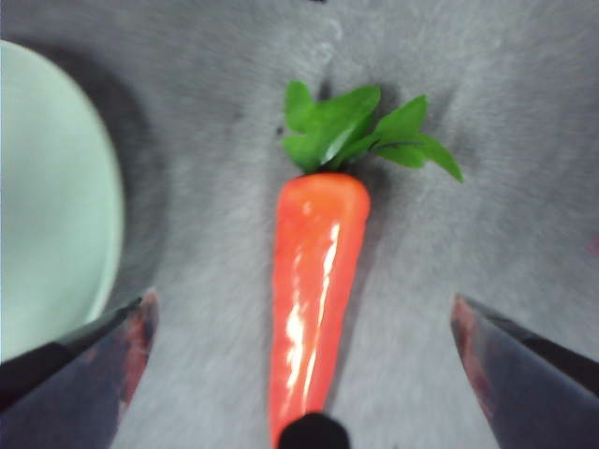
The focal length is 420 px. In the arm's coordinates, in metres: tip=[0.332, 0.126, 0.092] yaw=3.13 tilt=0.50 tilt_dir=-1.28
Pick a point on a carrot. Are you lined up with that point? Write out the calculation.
Carrot: pixel (314, 252)
Going straight down, the gripper lands at: (323, 295)
Gap right in the picture ≈ -0.003 m
Gap up in the picture ≈ 0.018 m
Picture right, in the arm's axes = (cos(yaw), sin(yaw)) = (cos(3.13), sin(3.13)) = (-1.000, 0.012)
Picture up, in the arm's axes = (-sin(yaw), cos(yaw)) = (-0.012, -1.000)
Move = gap right × picture right + gap up × picture up = -0.003 × (-1.000, 0.012) + 0.018 × (-0.012, -1.000) = (0.003, -0.018) m
Goal = tip + move = (0.332, 0.126) + (0.003, -0.018) = (0.335, 0.108) m
Length of the move = √(0.003² + (-0.018)²) = 0.018 m
Lined up (within 0.02 m)? 0.018 < 0.02, so yes
